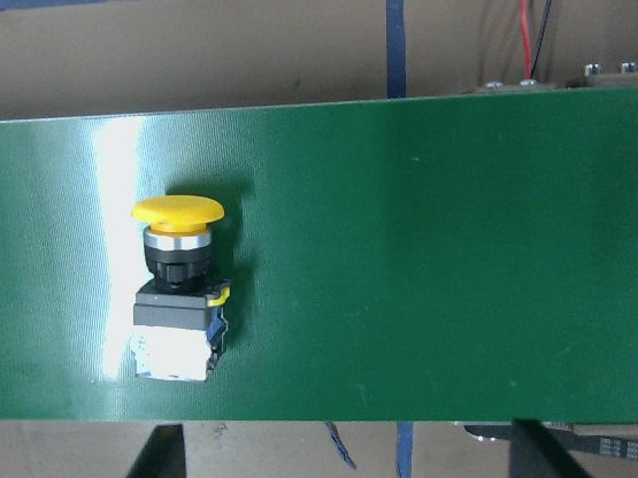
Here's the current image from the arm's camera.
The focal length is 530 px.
Input: i need the depth for the point at column 405, row 340
Output: approximately 25.0 centimeters
Input: Between the point at column 87, row 329 and the point at column 43, row 162, what's the distance?
Output: approximately 8.3 centimeters
Input: From this vantage point, how far off is the point at column 544, row 399?
Output: approximately 24.8 centimeters
Input: Estimate depth: the point at column 558, row 182.
Output: approximately 23.4 centimeters
Input: Tell me the distance from the viewpoint to the point at column 43, row 162.
Output: approximately 24.9 centimeters
Input: Taking depth into account, what's the distance between the point at column 544, row 399 and the point at column 405, row 340?
Output: approximately 6.9 centimeters
Input: dist the point at column 527, row 269 to the point at column 558, row 182?
Output: approximately 4.0 centimeters
Input: How far off is the point at column 87, row 329 from whoever took this picture?
Output: approximately 26.1 centimeters
